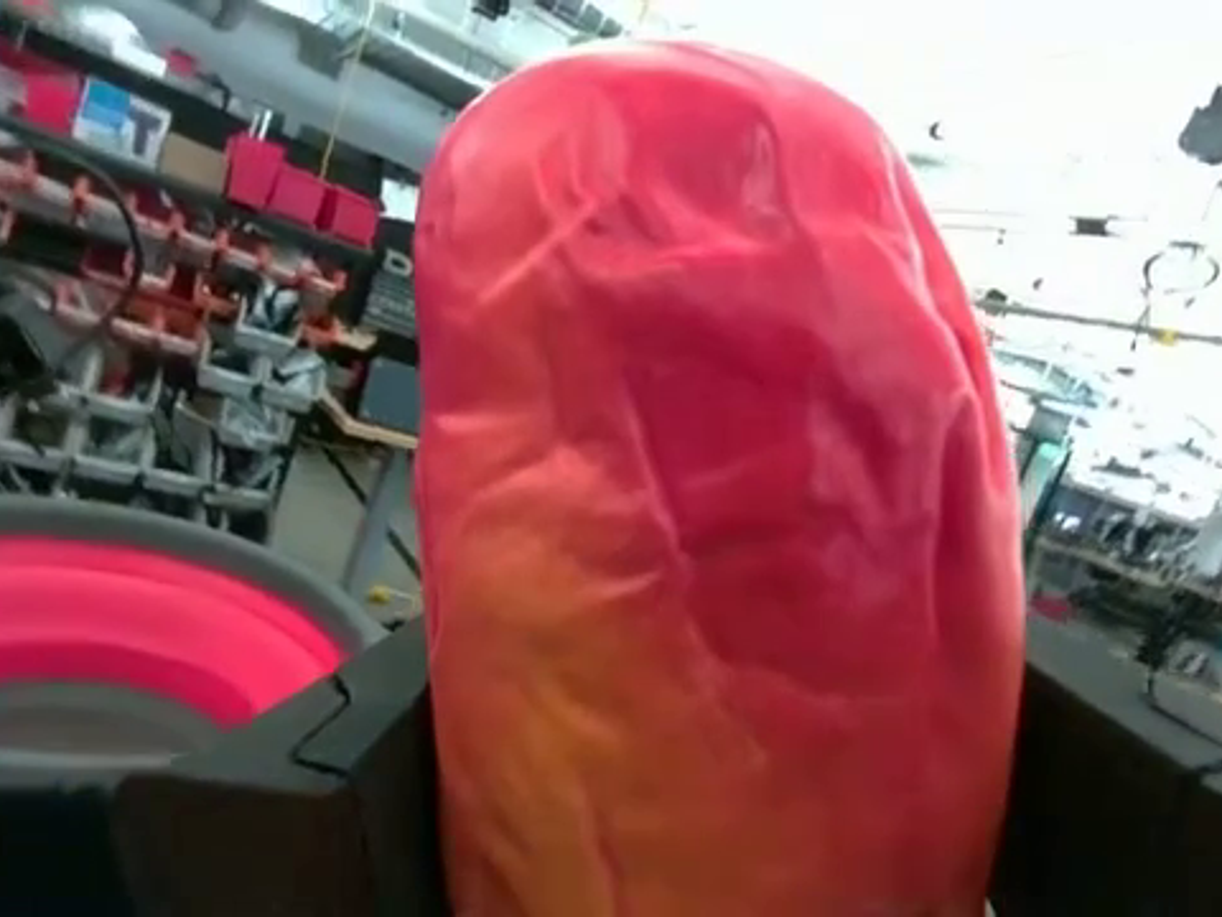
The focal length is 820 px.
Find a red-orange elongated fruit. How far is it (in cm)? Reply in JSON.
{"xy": [716, 482], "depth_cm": 6.6}
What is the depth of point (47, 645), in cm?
34.7
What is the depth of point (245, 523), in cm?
224.9
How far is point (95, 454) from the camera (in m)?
2.033
